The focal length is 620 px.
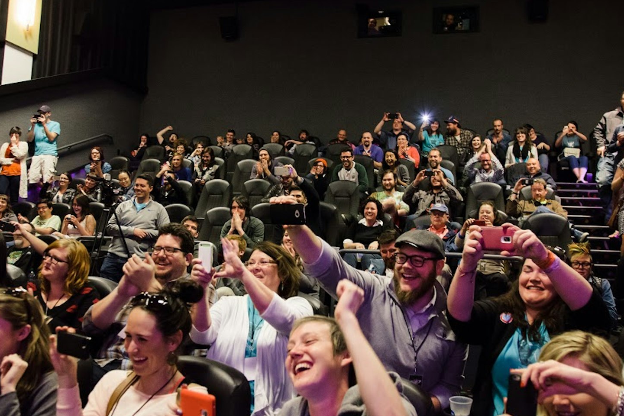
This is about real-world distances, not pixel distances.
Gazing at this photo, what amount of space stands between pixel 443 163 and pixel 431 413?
6217 millimetres

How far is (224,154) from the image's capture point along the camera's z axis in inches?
354

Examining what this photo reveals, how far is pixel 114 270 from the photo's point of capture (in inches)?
184

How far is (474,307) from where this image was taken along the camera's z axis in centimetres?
212

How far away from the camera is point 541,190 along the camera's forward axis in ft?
19.2

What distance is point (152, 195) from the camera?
701 centimetres

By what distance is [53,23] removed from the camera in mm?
9724

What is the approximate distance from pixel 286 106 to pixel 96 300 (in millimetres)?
9115

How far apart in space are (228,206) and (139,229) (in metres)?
1.59

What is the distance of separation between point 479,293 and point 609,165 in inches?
129

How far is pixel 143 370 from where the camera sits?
6.13 feet

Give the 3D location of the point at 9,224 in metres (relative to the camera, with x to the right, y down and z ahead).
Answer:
(-2.81, 0.15, 5.71)

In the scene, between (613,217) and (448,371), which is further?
(613,217)

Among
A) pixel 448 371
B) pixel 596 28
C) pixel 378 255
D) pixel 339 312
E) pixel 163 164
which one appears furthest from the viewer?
pixel 596 28

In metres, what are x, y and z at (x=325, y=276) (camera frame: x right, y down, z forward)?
(0.04, 0.22, 2.05)

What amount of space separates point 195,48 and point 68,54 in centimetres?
267

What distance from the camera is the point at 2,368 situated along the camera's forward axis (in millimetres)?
1767

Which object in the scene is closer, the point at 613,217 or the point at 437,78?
the point at 613,217

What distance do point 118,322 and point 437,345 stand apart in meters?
1.24

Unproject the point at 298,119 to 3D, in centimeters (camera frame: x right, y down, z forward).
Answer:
(-26, -162, 1142)

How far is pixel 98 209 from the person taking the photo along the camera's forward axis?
6476mm

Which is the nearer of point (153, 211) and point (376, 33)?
point (153, 211)

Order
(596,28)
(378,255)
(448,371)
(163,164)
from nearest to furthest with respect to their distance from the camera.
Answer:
1. (448,371)
2. (378,255)
3. (163,164)
4. (596,28)
